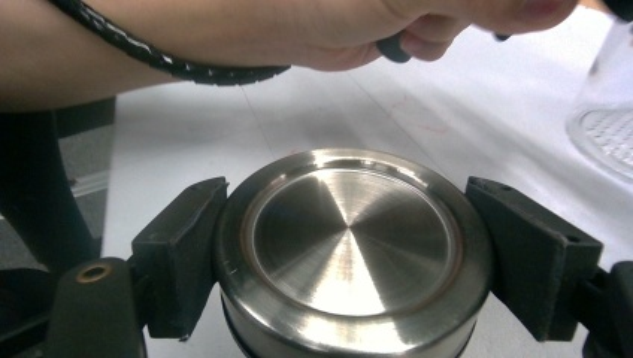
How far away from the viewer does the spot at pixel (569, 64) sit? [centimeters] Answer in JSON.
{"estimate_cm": 28.2}
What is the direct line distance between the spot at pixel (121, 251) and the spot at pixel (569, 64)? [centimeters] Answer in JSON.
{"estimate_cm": 37.2}
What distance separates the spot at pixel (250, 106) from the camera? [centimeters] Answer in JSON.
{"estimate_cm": 26.2}
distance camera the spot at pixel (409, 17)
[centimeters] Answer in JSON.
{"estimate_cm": 13.6}
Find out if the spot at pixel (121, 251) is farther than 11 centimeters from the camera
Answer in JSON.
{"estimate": true}
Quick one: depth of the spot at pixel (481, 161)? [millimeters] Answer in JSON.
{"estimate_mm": 205}
